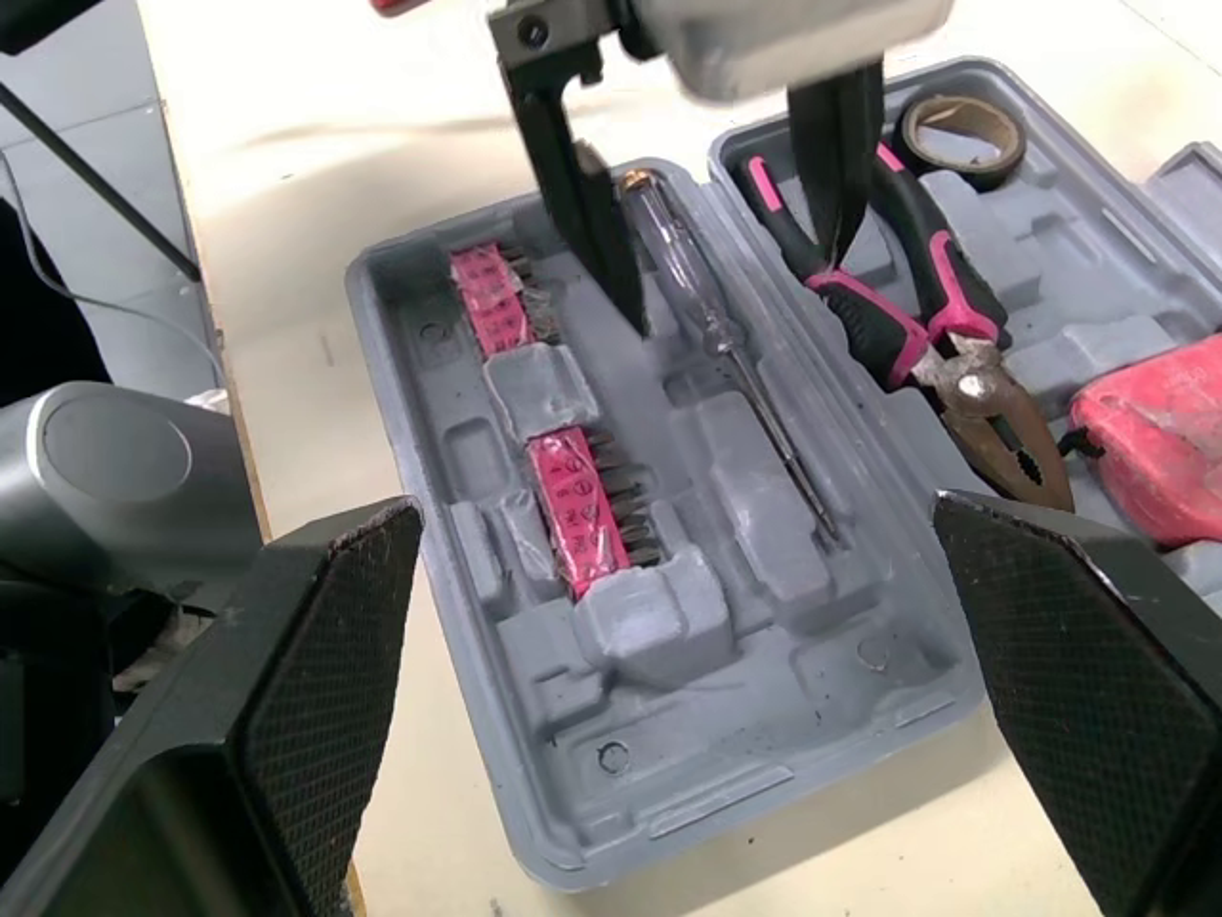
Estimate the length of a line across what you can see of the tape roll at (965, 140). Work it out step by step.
Actual span ≈ 4.2 cm
Opposite edges: (898, 122), (1022, 156)
Span in the image = √((1022 − 898)² + (156 − 122)²) = 129 px
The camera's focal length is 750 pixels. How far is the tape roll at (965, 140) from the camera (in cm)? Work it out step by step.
Depth = focal length × actual span ÷ span in the image = 750 × 4.2 ÷ 129 = 24.4 cm
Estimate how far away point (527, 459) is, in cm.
20.6
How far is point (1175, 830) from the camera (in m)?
0.059
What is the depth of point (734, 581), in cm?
19.3
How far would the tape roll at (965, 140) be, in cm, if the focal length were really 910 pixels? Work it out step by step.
Depth = focal length × actual span ÷ span in the image = 910 × 4.2 ÷ 129 = 29.6 cm
